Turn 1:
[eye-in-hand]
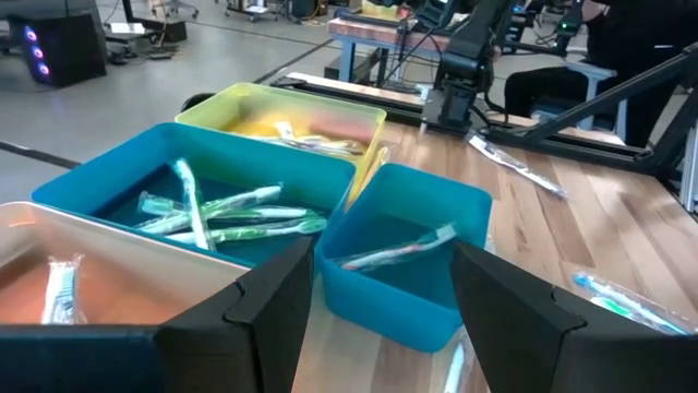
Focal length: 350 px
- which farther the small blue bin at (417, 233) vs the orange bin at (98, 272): the small blue bin
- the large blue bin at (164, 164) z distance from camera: 44.5 cm
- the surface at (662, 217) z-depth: 50.6 cm
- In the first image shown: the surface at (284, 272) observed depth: 8.0 cm
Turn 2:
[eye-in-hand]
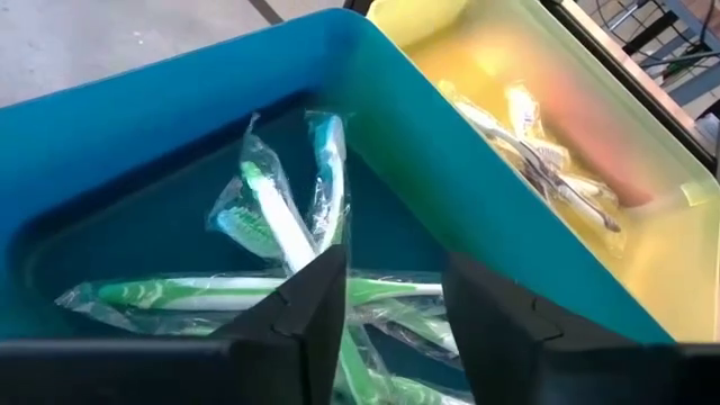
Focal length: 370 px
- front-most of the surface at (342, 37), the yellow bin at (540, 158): the surface at (342, 37)
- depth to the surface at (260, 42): 15.4 cm
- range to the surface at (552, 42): 30.0 cm
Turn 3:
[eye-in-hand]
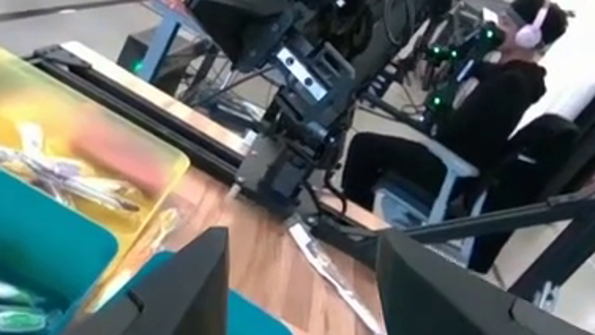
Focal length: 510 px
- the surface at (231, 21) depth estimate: 37.1 cm
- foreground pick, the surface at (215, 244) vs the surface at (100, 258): the surface at (215, 244)
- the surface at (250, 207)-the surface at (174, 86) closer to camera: the surface at (250, 207)
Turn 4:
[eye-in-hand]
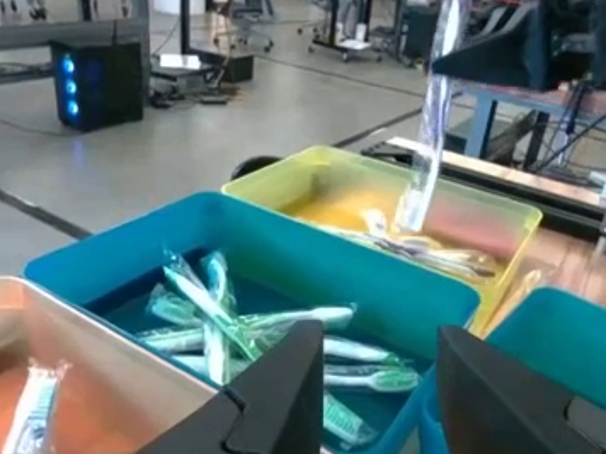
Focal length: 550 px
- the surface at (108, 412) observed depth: 32.2 cm
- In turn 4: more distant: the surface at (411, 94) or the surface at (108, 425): the surface at (411, 94)
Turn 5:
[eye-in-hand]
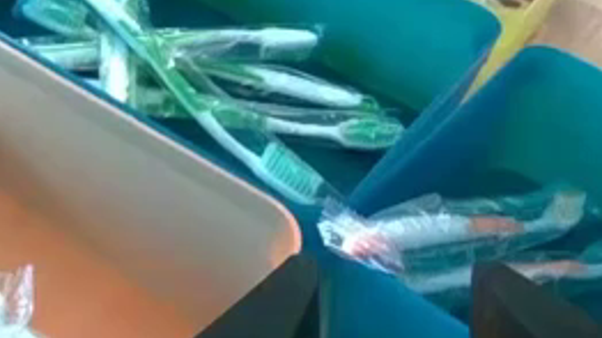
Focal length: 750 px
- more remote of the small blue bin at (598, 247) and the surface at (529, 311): the small blue bin at (598, 247)
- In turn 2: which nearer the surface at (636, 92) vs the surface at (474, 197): the surface at (474, 197)
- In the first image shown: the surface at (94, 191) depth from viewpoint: 36.3 cm
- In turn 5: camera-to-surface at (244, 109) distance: 34.9 cm
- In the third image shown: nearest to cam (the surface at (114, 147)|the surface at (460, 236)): the surface at (114, 147)
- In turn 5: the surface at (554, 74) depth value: 34.3 cm
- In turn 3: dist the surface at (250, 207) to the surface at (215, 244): 57.9 cm
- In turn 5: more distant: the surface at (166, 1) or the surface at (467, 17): the surface at (166, 1)
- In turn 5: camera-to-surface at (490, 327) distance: 9.2 cm
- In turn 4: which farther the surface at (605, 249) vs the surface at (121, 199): the surface at (121, 199)
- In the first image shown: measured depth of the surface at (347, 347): 28.7 cm
